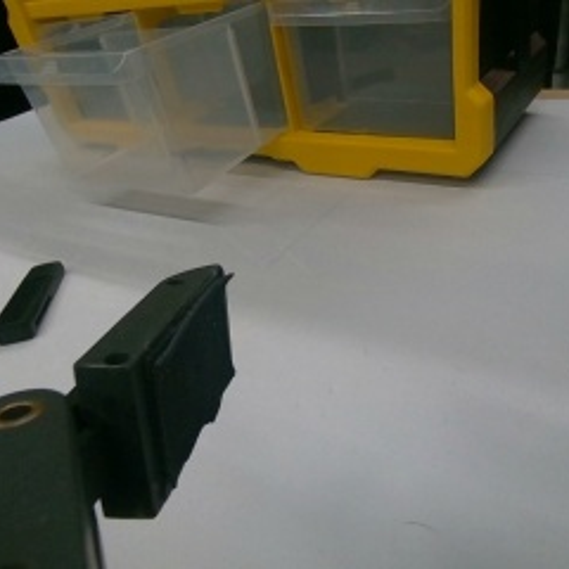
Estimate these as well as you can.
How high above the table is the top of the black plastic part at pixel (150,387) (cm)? 8.8 cm
